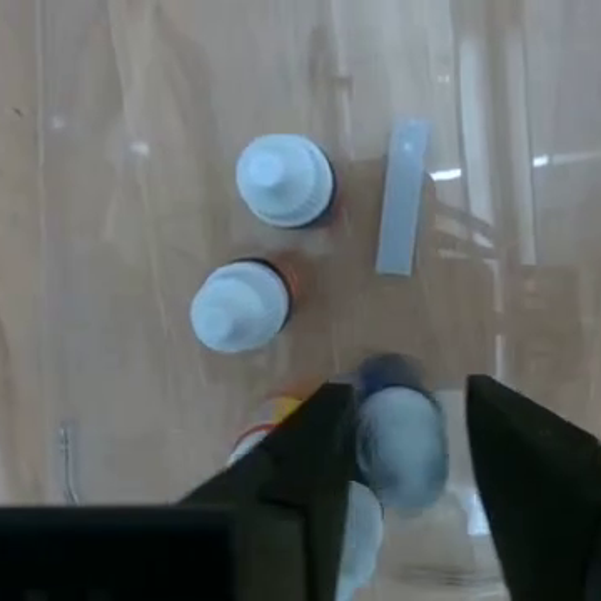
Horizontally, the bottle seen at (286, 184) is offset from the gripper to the left.
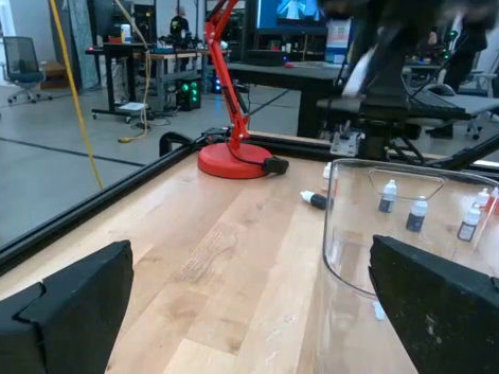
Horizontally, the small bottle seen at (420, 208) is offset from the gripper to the right.
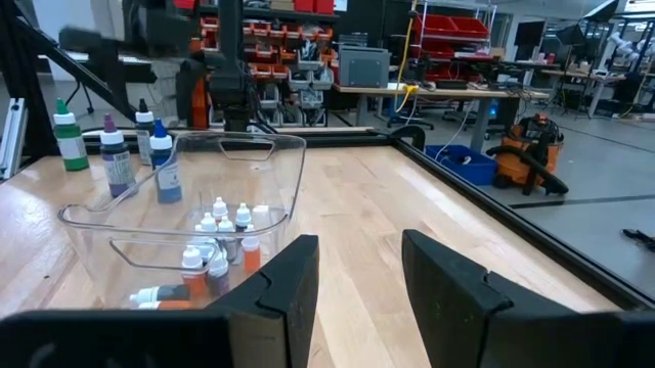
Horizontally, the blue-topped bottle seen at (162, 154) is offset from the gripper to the left.
